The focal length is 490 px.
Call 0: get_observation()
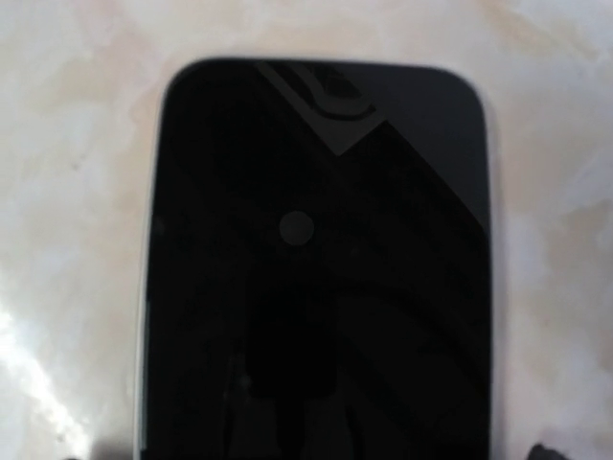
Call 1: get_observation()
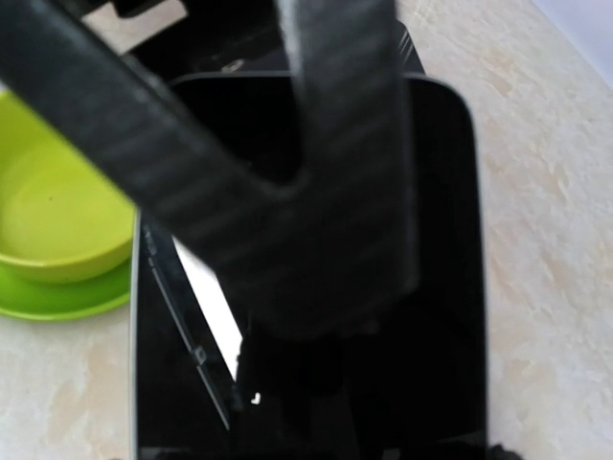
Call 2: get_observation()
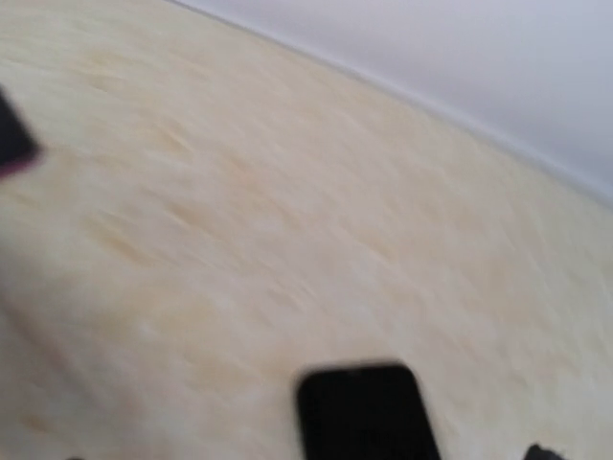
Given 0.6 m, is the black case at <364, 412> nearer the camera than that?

Yep

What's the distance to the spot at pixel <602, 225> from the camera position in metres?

Around 0.440 m

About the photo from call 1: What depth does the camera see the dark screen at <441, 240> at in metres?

Around 0.092 m

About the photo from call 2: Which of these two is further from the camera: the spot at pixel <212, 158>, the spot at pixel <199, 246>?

The spot at pixel <212, 158>

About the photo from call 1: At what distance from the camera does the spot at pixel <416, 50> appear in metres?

Around 0.429 m

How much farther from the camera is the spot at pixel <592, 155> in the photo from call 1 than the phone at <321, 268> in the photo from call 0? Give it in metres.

0.320 m

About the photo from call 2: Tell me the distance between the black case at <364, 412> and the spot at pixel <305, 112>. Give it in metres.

Around 0.299 m

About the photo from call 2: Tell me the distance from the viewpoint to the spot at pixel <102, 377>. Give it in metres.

Around 0.267 m

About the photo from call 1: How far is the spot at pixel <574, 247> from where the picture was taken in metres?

Around 0.341 m

